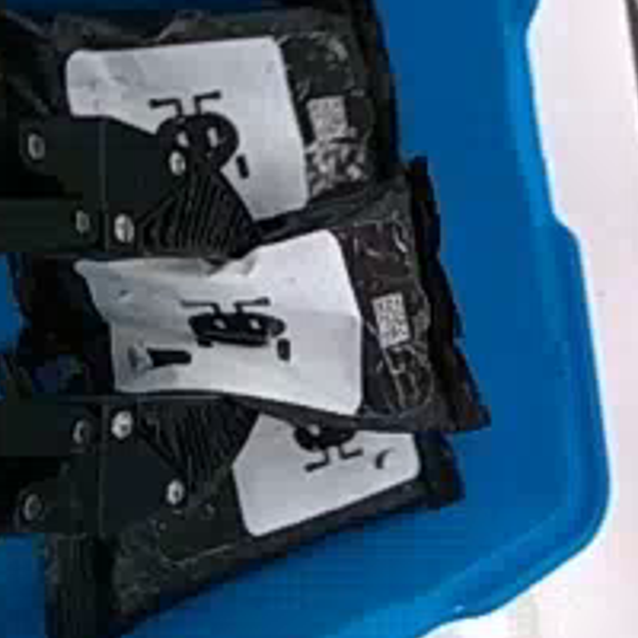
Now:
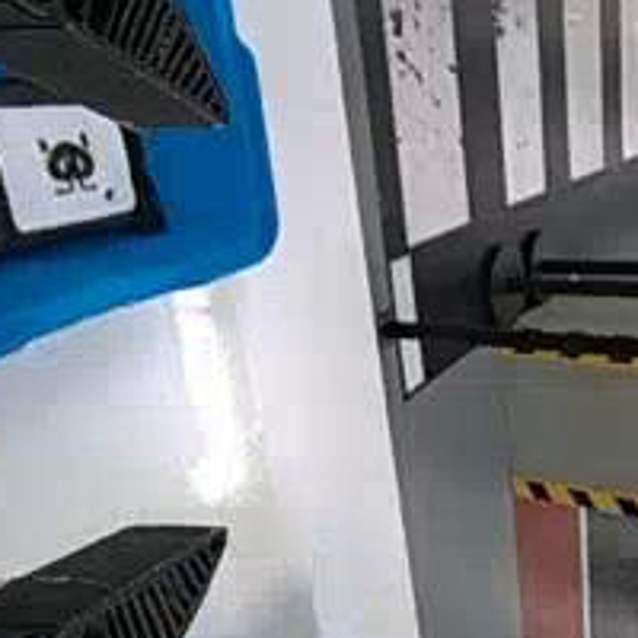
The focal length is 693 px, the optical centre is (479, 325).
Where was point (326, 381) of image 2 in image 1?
out of view
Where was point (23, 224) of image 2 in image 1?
[261, 523]
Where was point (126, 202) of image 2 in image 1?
[404, 467]
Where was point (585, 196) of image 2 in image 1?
out of view
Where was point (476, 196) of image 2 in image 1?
out of view
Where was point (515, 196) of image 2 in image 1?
out of view
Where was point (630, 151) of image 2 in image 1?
out of view
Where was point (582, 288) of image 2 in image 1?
out of view
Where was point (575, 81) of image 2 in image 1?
out of view
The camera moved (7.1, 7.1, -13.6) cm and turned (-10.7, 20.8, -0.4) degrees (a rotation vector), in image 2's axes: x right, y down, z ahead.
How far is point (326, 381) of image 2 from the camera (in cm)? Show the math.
In image 1: out of view, so can't triangulate
Depth by eye ≈ 57.7 cm
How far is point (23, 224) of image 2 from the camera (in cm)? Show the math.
In image 1: (261, 523)
Lens distortion: small
Corrected for the turn = (261, 523) rotated by (10.7, -20.8, 0.4) degrees = (-52, 411)
Shift in y = 411 - 224 = 187 px
Pixels from centre = 411 - 325 = 86 px
Depth = (focal length · move down - pixels from centre · move ahead) / shift = (693 · 7.1 - 86 · (-13.6)) / 187 = (4920.3 - (-1169.6)) / 187 = 6089.9 / 187 = 32.6 cm
